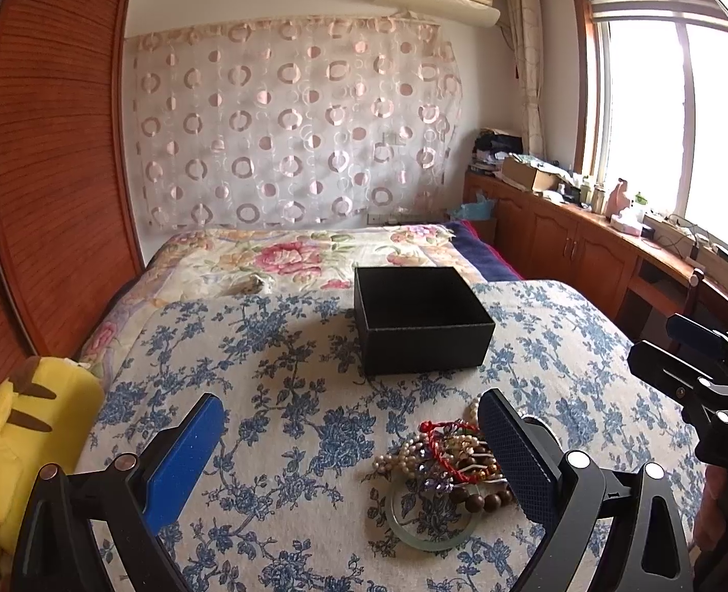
Question: For this image, determine the depth of the blue-flowered bedspread @ (270, 367).
Answer: 307 mm.

Question: The spot at (282, 328) is how far from the camera?
Answer: Around 364 mm.

Question: Which is farther away in this picture, the spot at (339, 193) or the spot at (154, 359)?
Answer: The spot at (339, 193).

